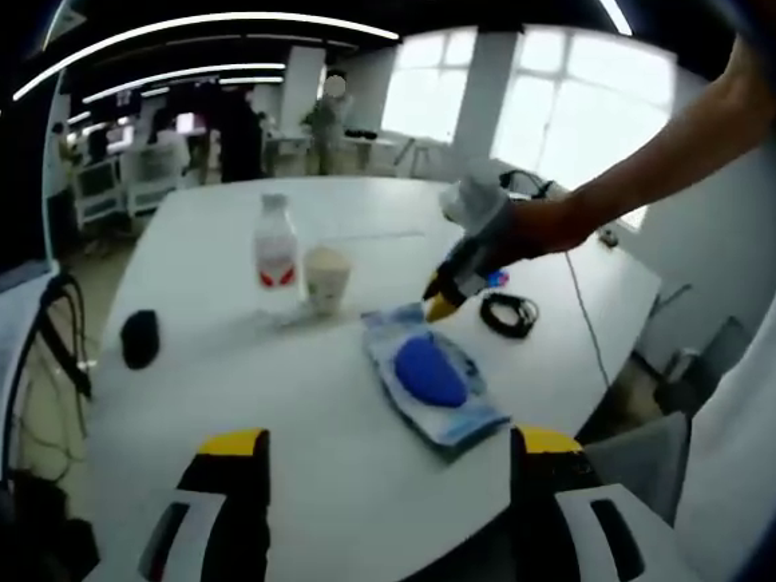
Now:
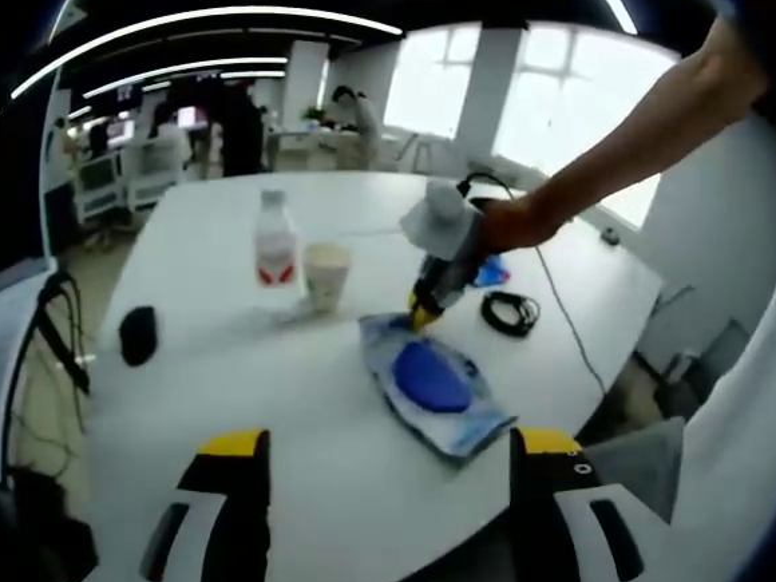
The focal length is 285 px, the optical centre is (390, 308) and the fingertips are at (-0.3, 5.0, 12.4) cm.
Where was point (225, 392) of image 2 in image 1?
[227, 393]
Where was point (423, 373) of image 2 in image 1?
[424, 370]
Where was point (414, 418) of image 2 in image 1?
[412, 411]
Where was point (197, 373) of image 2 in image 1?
[198, 376]
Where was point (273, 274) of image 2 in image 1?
[274, 277]
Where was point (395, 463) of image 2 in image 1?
[393, 459]
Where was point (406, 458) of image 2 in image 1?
[405, 451]
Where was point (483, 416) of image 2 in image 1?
[477, 411]
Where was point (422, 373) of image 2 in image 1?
[422, 370]
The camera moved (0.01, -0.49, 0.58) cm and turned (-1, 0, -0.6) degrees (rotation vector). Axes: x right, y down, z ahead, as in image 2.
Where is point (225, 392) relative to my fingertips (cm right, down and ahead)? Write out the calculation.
In image 1: (227, 393)
Lens distortion: too large to triangulate
Estimated depth ≈ 26.3 cm
Right of the camera ≈ -18.0 cm
Down from the camera ≈ 9.2 cm
Offset = (right, down, depth) − fingertips = (-18.0, 9.2, 26.3) − (-0.3, 5.0, 12.4) = (-17.7, 4.2, 13.9) cm
If I closed now, would that point be between the fingertips? no
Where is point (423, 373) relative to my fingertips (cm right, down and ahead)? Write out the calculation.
In image 1: (424, 370)
Lens distortion: small
Corrected for the turn = (424, 370) rotated by (1, 0, 0.6) degrees = (423, 365)
Disparity in y = 365 − 373 = -8 px, too small to triangulate
Estimated depth ≈ 32.7 cm
Right of the camera ≈ 3.8 cm
Down from the camera ≈ 7.7 cm
Offset = (right, down, depth) − fingertips = (3.8, 7.7, 32.7) − (-0.3, 5.0, 12.4) = (4.1, 2.7, 20.3) cm
If I closed now, would that point be between the fingertips? no
